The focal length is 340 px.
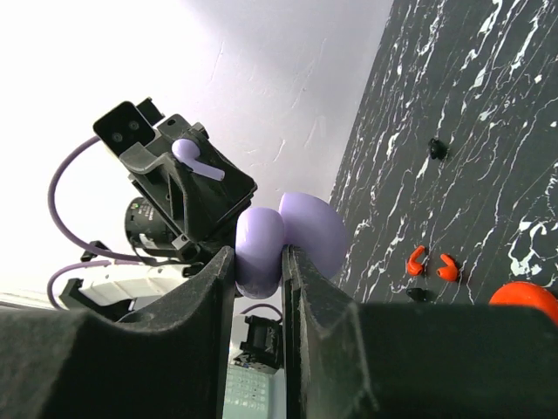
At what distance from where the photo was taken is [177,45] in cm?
72.4

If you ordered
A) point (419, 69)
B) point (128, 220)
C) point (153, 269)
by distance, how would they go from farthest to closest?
point (419, 69), point (153, 269), point (128, 220)

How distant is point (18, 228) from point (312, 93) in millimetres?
800

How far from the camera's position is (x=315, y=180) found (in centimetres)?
83.0

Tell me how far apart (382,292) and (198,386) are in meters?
0.40

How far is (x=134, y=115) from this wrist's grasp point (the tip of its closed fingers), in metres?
0.23

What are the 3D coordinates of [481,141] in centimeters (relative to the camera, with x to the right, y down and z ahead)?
(18.6, -6.5, 31.3)

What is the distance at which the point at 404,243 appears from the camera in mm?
411

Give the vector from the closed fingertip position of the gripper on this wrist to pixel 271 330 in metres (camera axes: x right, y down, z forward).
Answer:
(-0.006, 0.192, 0.461)

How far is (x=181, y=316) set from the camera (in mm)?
72

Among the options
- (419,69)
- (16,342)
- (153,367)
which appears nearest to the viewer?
(16,342)

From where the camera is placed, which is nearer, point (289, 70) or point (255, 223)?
point (255, 223)

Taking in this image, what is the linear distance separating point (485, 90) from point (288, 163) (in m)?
0.52

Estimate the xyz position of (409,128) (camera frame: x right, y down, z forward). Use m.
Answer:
(0.179, -0.116, 0.472)

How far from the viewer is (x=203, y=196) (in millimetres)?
223

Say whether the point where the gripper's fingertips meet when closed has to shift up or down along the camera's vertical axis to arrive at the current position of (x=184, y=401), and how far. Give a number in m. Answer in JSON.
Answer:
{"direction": "down", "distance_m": 0.020}

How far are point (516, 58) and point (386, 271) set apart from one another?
0.863 feet

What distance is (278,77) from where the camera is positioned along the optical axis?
0.75m

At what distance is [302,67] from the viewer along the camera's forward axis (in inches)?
29.26

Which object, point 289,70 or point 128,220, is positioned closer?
point 128,220

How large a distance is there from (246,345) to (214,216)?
394 millimetres

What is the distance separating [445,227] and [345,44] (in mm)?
540

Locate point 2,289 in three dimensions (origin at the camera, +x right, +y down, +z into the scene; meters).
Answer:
(-0.752, 0.207, 0.920)

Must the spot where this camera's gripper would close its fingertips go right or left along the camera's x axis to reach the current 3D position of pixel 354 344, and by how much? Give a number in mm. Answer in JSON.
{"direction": "right", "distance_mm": 17}

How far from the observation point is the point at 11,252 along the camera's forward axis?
0.88m

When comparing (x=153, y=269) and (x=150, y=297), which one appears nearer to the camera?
(x=153, y=269)

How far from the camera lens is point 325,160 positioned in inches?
32.06
